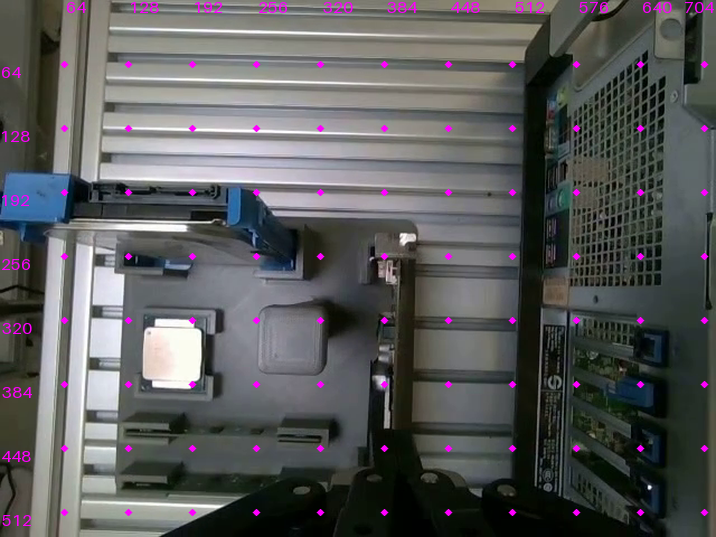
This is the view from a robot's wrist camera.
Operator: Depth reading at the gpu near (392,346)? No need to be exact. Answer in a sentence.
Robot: The depth is 255 mm.
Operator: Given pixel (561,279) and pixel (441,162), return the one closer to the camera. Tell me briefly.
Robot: Pixel (561,279), it seems.
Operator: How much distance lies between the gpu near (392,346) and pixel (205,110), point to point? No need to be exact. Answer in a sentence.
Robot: I'd say 236 mm.
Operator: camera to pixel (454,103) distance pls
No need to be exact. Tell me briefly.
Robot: Roughly 340 mm from the viewpoint.
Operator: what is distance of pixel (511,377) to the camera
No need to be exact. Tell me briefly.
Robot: Looks like 330 mm.
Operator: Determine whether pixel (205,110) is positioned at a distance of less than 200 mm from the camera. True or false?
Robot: false
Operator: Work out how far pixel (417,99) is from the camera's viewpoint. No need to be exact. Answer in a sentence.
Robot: It's 340 mm away.
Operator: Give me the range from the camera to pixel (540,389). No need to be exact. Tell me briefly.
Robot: Around 311 mm.
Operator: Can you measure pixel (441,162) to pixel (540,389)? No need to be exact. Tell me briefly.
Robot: Roughly 182 mm.
